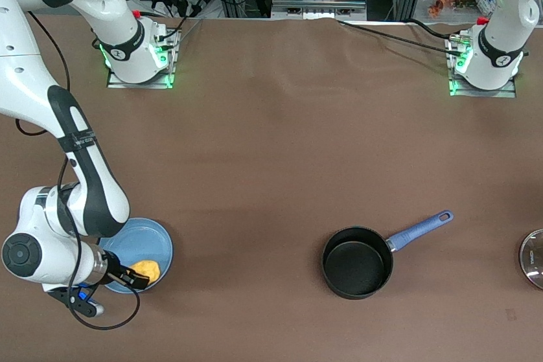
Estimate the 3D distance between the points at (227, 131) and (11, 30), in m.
0.62
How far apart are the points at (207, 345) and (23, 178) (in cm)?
70.2
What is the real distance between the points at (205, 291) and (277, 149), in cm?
43.8
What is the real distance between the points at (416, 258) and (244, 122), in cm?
61.7
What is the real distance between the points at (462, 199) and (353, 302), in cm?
41.4
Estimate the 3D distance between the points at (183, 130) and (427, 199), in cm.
71.4
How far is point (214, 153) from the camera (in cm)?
118.7
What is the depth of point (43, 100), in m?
0.65
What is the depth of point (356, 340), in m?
1.02
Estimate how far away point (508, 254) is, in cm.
108.9
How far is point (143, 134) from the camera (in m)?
1.20
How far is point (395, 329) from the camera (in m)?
1.03
